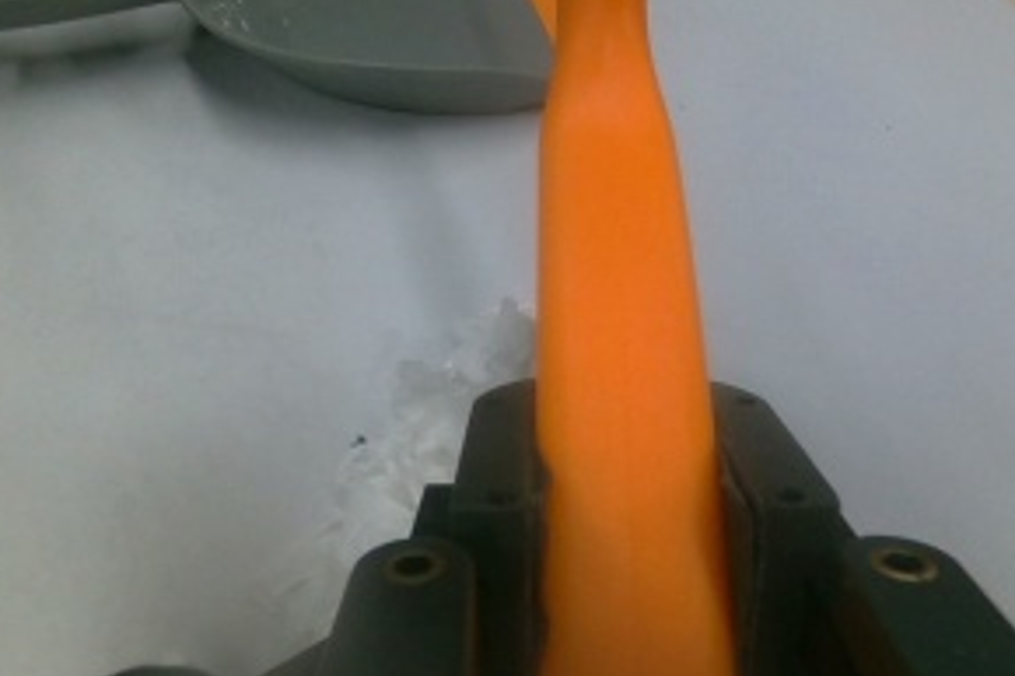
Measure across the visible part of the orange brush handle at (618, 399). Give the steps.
Actual size: about 2.0 cm
Endpoints: (540, 399), (708, 399)
Size in pixels = 708 - 540 = 168 px
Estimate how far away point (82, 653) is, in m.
0.186
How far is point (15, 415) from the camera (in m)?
0.222
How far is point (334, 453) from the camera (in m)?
0.214
